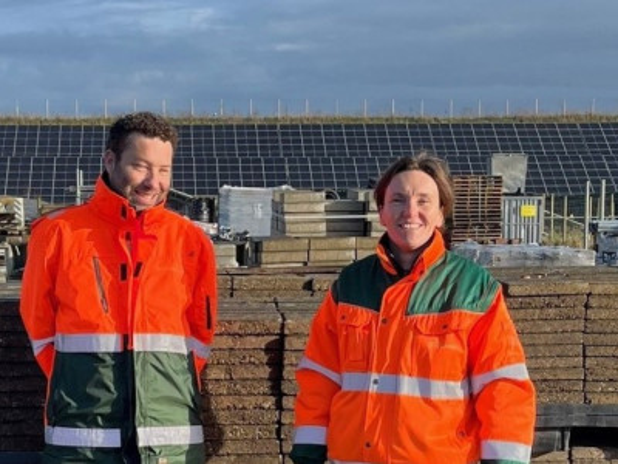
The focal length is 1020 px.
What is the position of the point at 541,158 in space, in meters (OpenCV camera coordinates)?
(8.91, -2.82, 39.57)

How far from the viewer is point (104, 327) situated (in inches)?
151

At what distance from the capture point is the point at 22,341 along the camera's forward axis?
17.5ft

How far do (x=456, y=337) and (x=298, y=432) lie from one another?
662mm

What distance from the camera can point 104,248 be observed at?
3.89 meters

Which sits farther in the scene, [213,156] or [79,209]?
[213,156]

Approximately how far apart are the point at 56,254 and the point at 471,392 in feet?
5.39

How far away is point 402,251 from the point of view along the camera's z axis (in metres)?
3.57

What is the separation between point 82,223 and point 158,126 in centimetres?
48

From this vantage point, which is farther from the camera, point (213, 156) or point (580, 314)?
point (213, 156)

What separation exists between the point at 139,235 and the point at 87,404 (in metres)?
0.66

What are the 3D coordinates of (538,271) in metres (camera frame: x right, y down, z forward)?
(1.56, 0.27, 7.00)

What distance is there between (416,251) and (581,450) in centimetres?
302

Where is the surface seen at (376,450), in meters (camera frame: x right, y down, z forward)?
(0.22, 0.73, 3.42)

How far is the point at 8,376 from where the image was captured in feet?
17.6

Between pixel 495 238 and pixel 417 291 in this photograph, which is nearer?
pixel 417 291

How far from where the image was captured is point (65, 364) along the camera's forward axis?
3.88 meters

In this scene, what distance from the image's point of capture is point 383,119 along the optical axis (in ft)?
151

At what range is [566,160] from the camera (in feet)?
129

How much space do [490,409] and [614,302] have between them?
2.67 m

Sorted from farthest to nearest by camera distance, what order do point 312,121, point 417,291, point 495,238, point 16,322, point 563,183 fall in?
point 312,121
point 563,183
point 495,238
point 16,322
point 417,291

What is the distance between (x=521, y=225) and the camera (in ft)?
73.8

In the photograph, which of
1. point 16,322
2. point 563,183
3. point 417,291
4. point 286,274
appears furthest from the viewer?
point 563,183
